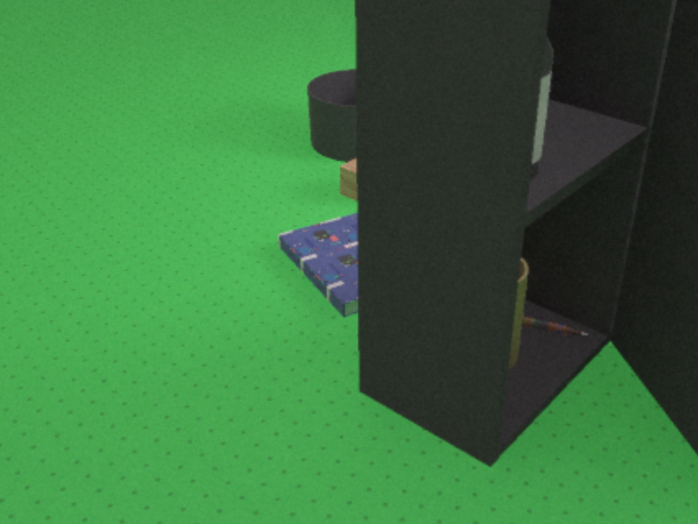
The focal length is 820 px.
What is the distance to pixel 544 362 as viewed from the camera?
33.48 inches

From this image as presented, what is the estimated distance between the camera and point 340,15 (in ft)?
6.48

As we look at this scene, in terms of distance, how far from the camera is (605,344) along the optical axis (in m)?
0.89

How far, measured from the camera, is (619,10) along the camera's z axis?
721 mm

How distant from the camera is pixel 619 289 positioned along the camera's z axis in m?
0.86

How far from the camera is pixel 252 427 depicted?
0.80 metres

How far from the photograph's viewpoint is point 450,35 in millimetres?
577

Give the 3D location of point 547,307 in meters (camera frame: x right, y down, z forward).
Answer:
(0.229, 0.053, 0.927)

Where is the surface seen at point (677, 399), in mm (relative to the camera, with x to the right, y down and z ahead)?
(318, 134, 769)

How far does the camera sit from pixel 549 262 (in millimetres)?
898

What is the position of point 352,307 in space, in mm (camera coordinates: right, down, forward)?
(4, 53, 947)

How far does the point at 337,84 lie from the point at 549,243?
0.61 meters

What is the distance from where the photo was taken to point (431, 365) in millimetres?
744
